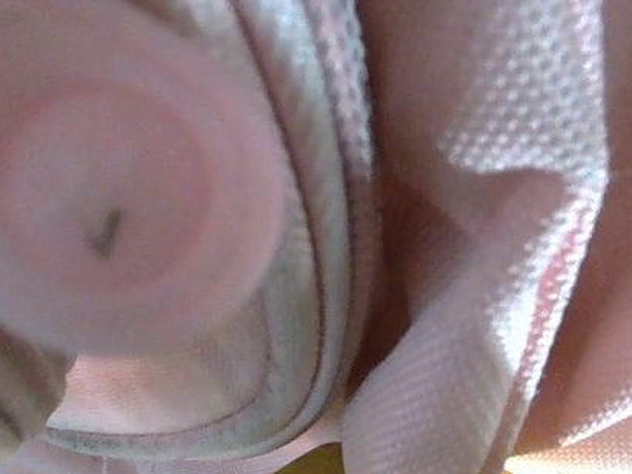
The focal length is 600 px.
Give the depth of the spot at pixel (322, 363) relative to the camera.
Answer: 7.8 centimetres
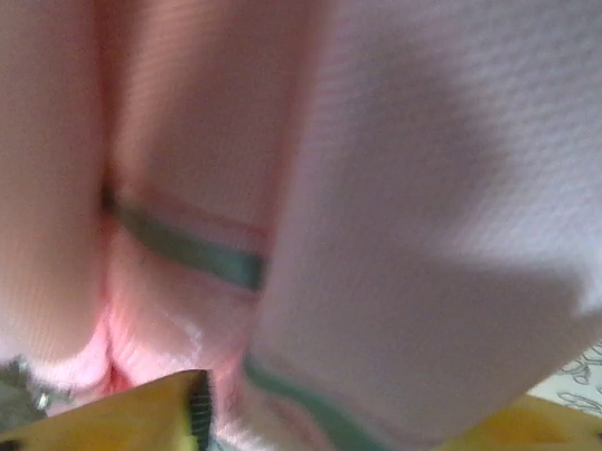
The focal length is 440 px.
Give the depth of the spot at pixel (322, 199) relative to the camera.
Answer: 6.2 centimetres
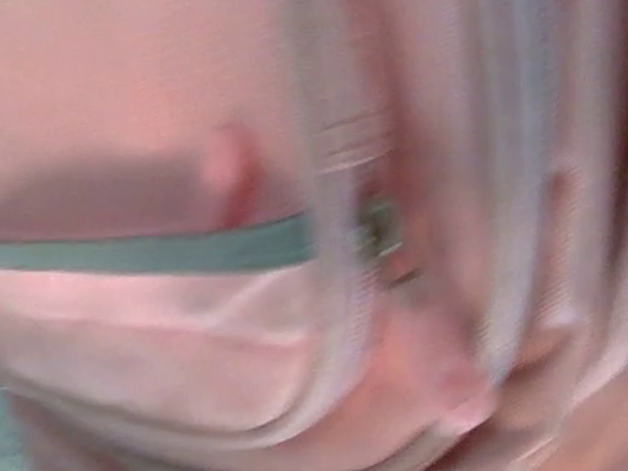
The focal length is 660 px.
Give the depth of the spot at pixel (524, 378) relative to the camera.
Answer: 15.8 centimetres
